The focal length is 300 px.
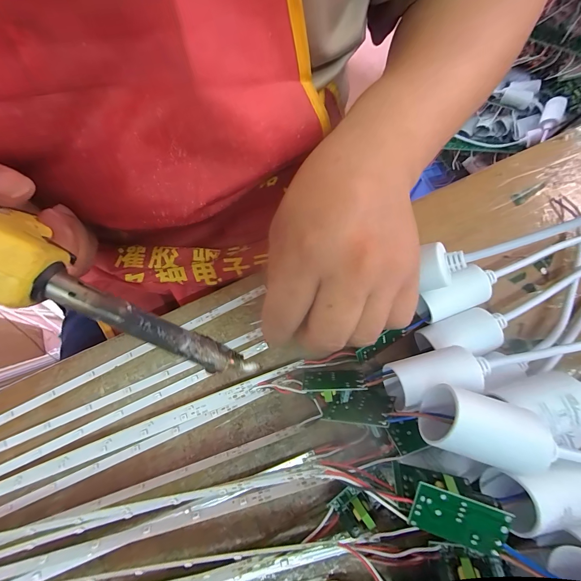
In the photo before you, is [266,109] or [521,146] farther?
[521,146]

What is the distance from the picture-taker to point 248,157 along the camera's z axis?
0.648ft

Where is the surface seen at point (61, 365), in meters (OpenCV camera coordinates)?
(-0.156, 0.051, 0.202)

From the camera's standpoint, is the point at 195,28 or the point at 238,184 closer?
the point at 195,28

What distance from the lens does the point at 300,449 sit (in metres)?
0.184

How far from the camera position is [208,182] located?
0.647ft

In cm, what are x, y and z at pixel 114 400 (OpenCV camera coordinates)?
(-11.4, 7.1, 19.2)

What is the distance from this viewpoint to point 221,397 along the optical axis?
0.632 feet

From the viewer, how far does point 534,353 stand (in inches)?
6.92

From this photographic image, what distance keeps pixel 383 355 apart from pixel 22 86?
267 millimetres

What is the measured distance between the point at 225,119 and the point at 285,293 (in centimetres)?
11.4

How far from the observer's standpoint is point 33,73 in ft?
0.531

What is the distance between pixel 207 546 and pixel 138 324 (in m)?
0.137

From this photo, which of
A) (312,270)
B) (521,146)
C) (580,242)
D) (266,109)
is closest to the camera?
(312,270)

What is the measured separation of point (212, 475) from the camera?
0.181 metres

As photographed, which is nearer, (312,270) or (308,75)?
(312,270)

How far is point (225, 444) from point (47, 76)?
235 mm

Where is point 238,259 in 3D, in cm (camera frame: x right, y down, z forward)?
(-5.1, -3.0, 28.8)

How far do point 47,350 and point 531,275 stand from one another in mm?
1165

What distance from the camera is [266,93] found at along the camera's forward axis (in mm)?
185

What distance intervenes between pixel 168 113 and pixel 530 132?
0.626 m

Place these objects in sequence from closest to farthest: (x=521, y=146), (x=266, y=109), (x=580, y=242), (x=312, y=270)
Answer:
(x=312, y=270), (x=266, y=109), (x=580, y=242), (x=521, y=146)

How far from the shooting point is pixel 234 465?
183mm
